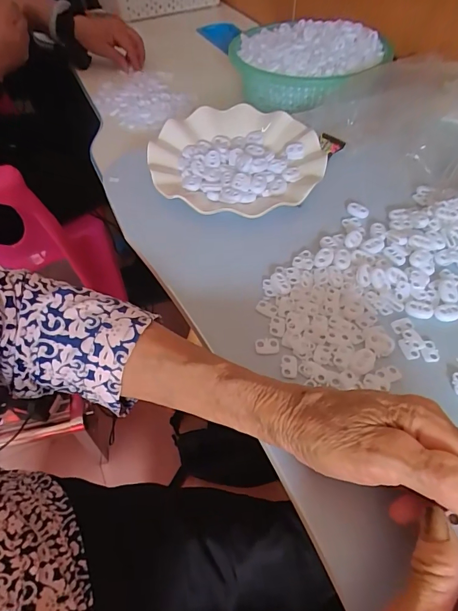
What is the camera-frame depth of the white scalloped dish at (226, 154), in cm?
43.8
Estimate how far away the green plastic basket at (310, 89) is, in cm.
59.8
